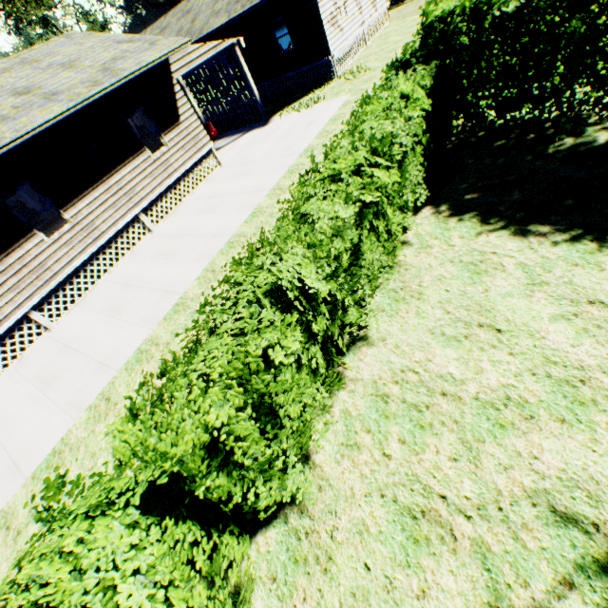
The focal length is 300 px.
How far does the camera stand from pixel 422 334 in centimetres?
481

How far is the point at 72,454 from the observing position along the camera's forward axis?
606cm

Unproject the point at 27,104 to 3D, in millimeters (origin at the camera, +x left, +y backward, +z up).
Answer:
(8391, -9211, 6030)

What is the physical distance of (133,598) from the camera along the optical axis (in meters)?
2.08

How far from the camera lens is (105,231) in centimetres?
1109

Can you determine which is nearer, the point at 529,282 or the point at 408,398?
the point at 408,398

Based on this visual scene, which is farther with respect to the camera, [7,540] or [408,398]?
[7,540]

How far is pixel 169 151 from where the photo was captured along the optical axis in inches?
499

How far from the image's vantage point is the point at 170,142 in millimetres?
12664

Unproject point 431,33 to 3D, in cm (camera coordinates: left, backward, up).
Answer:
(-287, -683, 607)

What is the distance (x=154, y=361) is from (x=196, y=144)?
1084 centimetres

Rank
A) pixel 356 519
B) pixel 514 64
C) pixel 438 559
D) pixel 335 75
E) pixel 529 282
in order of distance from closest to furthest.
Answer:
pixel 438 559 → pixel 356 519 → pixel 529 282 → pixel 514 64 → pixel 335 75

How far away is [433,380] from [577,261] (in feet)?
9.52

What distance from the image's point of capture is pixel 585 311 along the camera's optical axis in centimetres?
410

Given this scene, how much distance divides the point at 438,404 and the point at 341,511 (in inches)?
71.7

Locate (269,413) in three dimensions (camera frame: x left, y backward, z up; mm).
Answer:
(406, -3559, -1284)

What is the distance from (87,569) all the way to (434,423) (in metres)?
3.72

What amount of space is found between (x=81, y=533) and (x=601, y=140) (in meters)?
9.96

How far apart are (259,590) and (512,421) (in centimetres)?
354

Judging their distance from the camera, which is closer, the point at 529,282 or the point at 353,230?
the point at 353,230

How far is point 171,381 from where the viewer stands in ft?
11.5

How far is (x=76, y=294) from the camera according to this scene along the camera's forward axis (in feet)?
34.9

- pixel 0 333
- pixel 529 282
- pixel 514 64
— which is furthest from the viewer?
pixel 0 333
